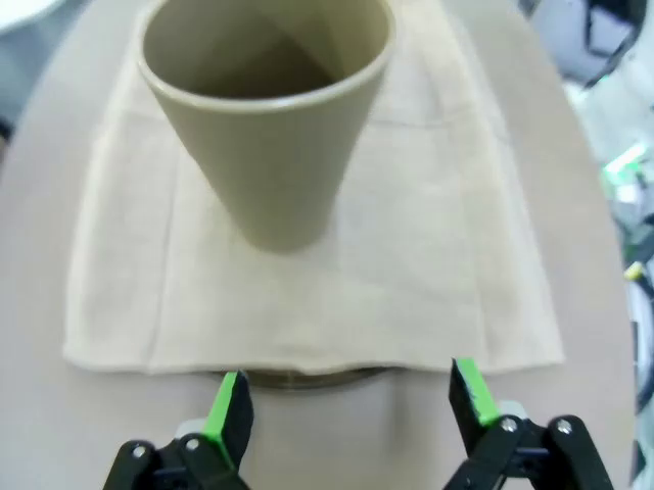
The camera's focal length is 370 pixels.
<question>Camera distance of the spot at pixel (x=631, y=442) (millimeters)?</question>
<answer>231 millimeters</answer>
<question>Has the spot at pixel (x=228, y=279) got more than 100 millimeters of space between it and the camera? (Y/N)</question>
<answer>Y</answer>
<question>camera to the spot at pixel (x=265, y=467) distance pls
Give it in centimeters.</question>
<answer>21.1 centimeters</answer>
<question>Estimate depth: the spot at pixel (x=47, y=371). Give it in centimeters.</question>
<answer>20.8 centimeters</answer>
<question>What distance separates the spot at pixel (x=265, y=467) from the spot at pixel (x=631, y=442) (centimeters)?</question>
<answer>32.1 centimeters</answer>
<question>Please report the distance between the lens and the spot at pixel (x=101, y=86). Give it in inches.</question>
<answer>11.2 inches</answer>
